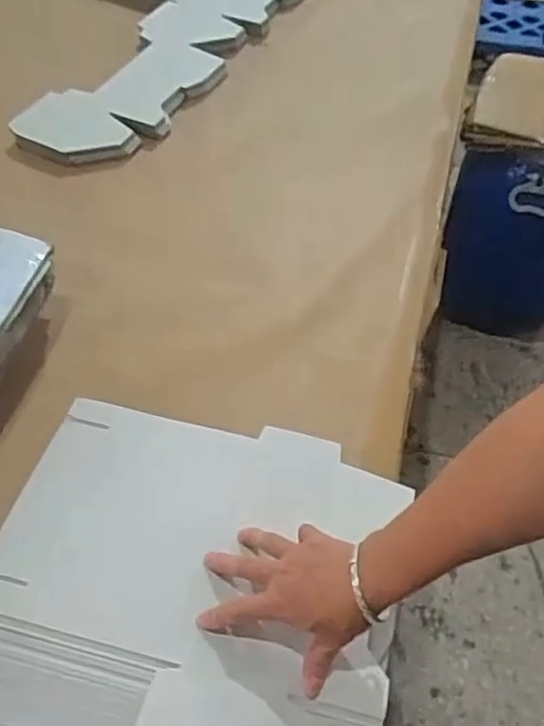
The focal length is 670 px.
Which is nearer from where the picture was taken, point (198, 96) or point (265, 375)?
point (265, 375)

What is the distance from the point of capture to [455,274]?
1.66 metres

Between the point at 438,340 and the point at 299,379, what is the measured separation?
99.0cm

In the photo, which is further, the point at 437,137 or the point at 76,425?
the point at 437,137

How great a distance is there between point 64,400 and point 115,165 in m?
0.42

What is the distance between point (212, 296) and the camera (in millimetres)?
826

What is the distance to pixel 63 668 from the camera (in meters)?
0.55

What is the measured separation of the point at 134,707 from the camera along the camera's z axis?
535mm

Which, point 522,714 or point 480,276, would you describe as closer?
point 522,714

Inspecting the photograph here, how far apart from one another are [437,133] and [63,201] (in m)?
0.58

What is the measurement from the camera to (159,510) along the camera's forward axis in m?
0.65

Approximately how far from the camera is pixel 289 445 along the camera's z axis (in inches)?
27.33

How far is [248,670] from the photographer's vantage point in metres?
0.55

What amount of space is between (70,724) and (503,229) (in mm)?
1399

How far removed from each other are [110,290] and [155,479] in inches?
9.69

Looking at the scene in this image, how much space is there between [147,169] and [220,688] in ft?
2.51

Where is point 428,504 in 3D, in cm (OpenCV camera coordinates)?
(10.3, 9.3, 43.4)

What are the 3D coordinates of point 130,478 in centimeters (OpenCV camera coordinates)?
(-14.2, 11.7, 67.3)

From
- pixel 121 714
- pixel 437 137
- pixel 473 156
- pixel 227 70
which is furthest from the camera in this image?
pixel 473 156

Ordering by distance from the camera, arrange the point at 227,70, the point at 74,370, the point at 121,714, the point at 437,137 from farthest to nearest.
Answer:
the point at 227,70
the point at 437,137
the point at 74,370
the point at 121,714

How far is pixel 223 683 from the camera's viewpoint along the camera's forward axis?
541 millimetres

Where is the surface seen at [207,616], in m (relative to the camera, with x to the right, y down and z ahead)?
(-0.055, 0.217, 0.566)

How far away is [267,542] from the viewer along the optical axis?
1.921 feet
